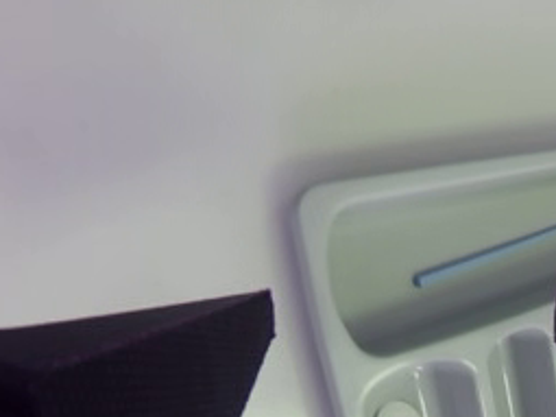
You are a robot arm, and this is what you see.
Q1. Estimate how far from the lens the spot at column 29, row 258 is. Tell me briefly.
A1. Close to 8.3 in.

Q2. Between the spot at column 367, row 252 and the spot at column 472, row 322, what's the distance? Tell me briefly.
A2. Around 2.6 in.

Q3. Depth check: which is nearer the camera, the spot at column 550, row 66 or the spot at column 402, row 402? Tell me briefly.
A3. The spot at column 402, row 402 sits closer.

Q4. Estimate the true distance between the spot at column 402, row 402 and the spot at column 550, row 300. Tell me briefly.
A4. Approximately 3.9 in.

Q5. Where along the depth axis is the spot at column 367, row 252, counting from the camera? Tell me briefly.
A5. That's 10.0 in.

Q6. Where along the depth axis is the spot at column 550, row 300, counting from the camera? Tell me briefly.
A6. Somewhere near 9.3 in.

